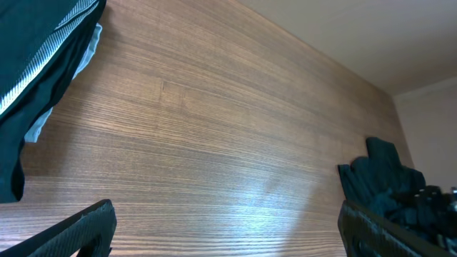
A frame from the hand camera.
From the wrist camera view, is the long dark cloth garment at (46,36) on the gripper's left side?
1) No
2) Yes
2
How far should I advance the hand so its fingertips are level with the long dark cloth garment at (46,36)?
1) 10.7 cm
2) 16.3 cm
2
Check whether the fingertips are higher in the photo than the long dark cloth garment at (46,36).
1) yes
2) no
2
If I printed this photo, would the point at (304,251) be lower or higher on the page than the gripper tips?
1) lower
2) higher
1
